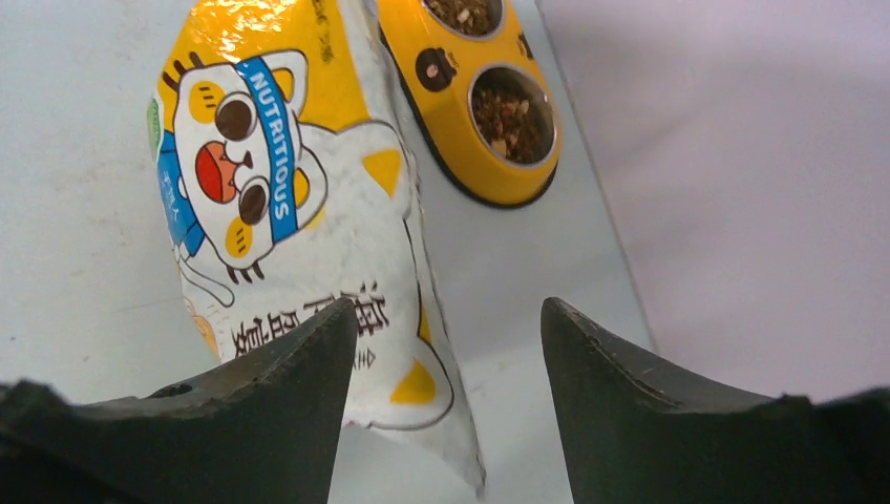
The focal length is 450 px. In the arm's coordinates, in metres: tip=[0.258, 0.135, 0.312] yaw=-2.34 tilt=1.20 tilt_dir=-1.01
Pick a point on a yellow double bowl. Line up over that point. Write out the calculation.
Yellow double bowl: at (449, 62)
Spot straight below the gripper: (375, 323)
Gap right in the picture ~ 0.156 m
Gap up in the picture ~ 0.321 m
Picture right, in the arm's axes = (cos(yaw), sin(yaw)) = (cos(-2.34), sin(-2.34)) = (-0.696, -0.718)
Picture up, in the arm's axes = (-sin(yaw), cos(yaw)) = (0.718, -0.696)
Move = gap right * picture right + gap up * picture up = 0.156 * (-0.696, -0.718) + 0.321 * (0.718, -0.696) = (0.122, -0.335) m
Goal = tip + move = (0.258, 0.135) + (0.122, -0.335) = (0.380, -0.200) m
Distance to move = sqrt(0.122**2 + (-0.335)**2) = 0.357 m
Lined up before the move (within 0.02 m)? 0.357 >= 0.02, so no
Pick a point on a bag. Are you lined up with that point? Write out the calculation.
Bag: at (285, 160)
Spot straight below the gripper: (375, 323)
Gap right in the picture ~ -0.040 m
Gap up in the picture ~ 0.081 m
Picture right, in the arm's axes = (cos(yaw), sin(yaw)) = (cos(-2.34), sin(-2.34)) = (-0.696, -0.718)
Picture up, in the arm's axes = (-sin(yaw), cos(yaw)) = (0.718, -0.696)
Move = gap right * picture right + gap up * picture up = -0.040 * (-0.696, -0.718) + 0.081 * (0.718, -0.696) = (0.086, -0.028) m
Goal = tip + move = (0.258, 0.135) + (0.086, -0.028) = (0.344, 0.107) m
Distance to move = sqrt(0.086**2 + (-0.028)**2) = 0.090 m
Lined up (within 0.02 m)? 0.090 >= 0.02, so no
